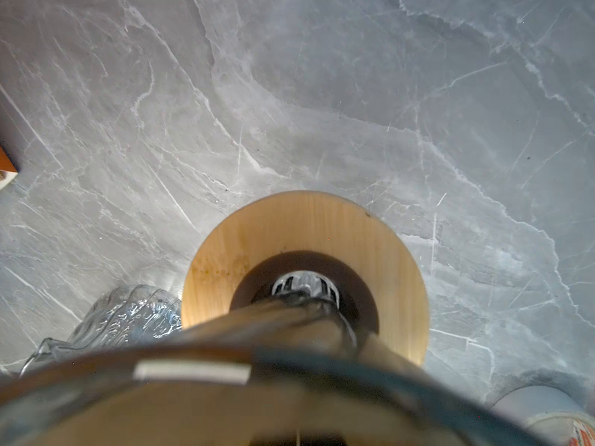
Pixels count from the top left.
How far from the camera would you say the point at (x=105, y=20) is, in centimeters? I'd say 20 cm.
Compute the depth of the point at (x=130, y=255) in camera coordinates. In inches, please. About 9 in from the camera.
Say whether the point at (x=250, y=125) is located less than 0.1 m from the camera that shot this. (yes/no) No
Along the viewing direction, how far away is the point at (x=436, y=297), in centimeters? 22 cm from the camera.
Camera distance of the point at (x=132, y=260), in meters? It's 0.24 m away.
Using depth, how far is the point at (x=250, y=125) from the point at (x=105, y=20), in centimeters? About 14 cm apart.
